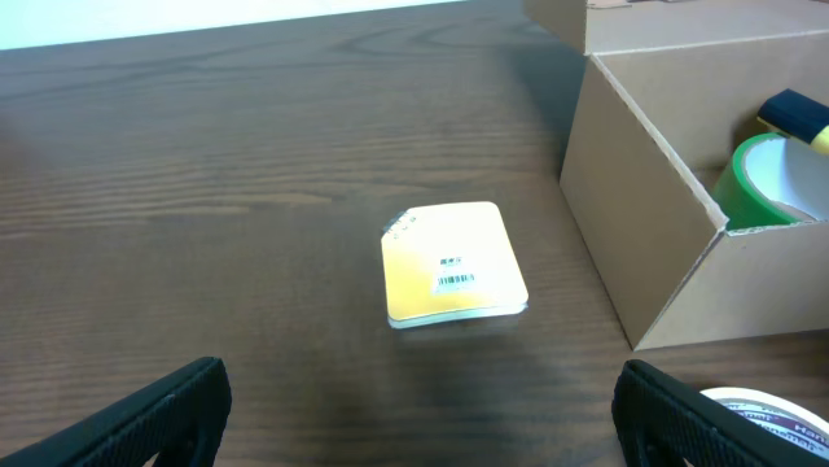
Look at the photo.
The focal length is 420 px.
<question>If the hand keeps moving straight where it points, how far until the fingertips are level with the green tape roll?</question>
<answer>18.3 centimetres</answer>
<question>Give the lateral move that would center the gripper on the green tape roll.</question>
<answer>right 22.9 centimetres</answer>
